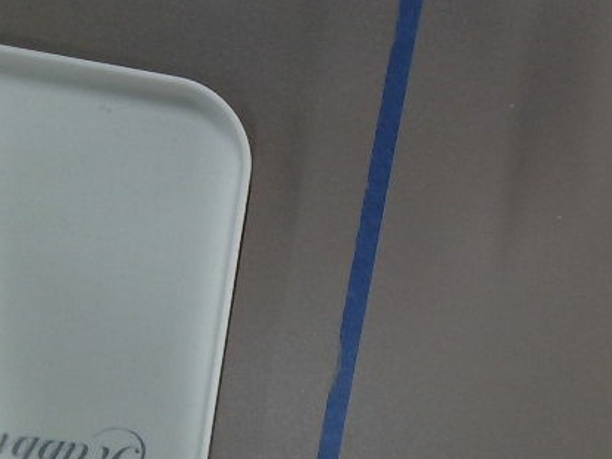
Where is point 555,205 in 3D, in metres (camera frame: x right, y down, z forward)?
(0.115, -0.011, 0.306)

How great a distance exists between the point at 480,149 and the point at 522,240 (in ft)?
0.153

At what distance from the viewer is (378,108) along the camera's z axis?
0.304m

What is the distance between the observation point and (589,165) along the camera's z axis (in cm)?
30.4

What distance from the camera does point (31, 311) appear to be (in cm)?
31.1

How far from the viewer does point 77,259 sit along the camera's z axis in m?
0.309

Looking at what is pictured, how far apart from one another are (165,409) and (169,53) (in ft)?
0.521

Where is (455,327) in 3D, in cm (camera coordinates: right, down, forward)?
(7.0, 4.6, 31.2)

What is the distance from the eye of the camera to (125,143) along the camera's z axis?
0.304 metres

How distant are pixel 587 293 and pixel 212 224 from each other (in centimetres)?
17.7

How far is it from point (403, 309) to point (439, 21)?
5.11 inches

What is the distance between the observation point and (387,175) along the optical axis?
30.6 cm

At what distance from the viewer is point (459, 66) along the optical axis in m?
0.302

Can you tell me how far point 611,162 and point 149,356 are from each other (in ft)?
0.751

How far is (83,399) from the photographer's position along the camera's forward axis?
1.031 feet

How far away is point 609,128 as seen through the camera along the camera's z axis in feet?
0.992

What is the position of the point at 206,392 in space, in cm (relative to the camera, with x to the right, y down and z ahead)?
(-4.5, 7.5, 31.2)

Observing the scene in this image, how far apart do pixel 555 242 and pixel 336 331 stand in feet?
0.361
